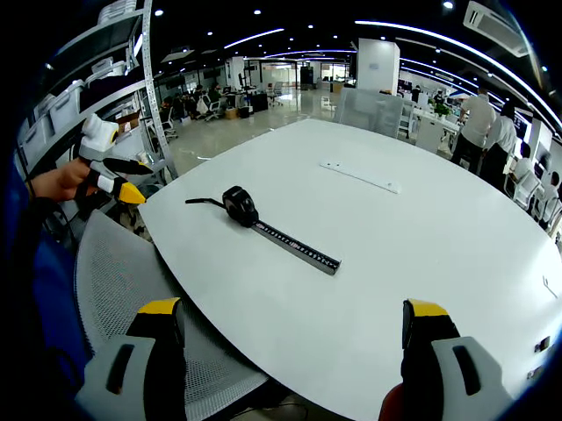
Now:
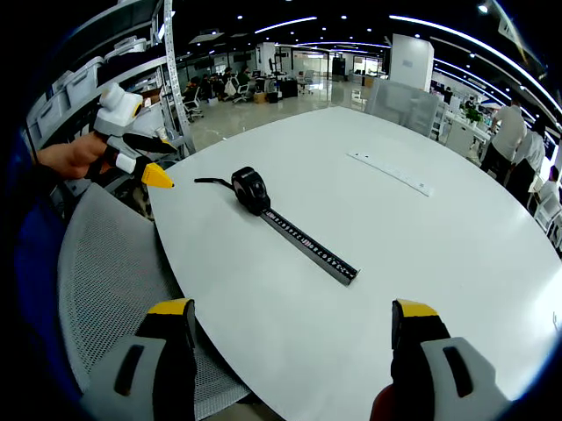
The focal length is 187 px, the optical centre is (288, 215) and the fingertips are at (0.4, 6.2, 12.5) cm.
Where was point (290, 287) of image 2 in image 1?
[285, 283]
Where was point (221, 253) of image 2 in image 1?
[222, 262]
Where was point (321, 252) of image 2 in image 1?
[307, 250]
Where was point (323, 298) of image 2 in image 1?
[314, 288]
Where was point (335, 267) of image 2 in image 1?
[321, 262]
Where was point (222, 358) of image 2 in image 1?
[237, 350]
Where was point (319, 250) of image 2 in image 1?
[305, 249]
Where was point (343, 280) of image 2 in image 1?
[328, 271]
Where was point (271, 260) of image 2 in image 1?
[264, 264]
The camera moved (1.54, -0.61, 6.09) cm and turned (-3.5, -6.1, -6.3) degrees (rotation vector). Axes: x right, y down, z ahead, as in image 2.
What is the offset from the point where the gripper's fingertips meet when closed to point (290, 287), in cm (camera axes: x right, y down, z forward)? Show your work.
In image 1: (285, 283)
Lens distortion: small
With the camera's turn undone = (285, 283) rotated by (3.5, 6.1, 6.3) degrees = (298, 271)
Disparity in y = 271 − 287 = -16 px
Pixels from centre = 271 − 215 = 56 px
Depth = (focal length × move down − pixels from centre × move ahead) ÷ disparity = (187 × (-0.61) − 56 × 6.09) ÷ (-16) = (-114.07 − 341.04) ÷ (-16) = -455.11 ÷ (-16) = 28.4 cm
Right of the camera ≈ 0.3 cm
Down from the camera ≈ 11.6 cm
Offset = (right, down, depth) − fingertips = (0.3, 11.6, 28.4) − (0.4, 6.2, 12.5) = (-0.1, 5.4, 15.9) cm
Would the fingertips close on that exact spot? no
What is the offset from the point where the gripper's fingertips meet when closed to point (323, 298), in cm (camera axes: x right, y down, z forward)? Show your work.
In image 1: (314, 288)
Lens distortion: too large to triangulate
Depth by eye ≈ 25.9 cm
Right of the camera ≈ 5.3 cm
Down from the camera ≈ 12.7 cm
Offset = (right, down, depth) − fingertips = (5.3, 12.7, 25.9) − (0.4, 6.2, 12.5) = (4.9, 6.5, 13.4) cm
Would the fingertips close on that exact spot? no
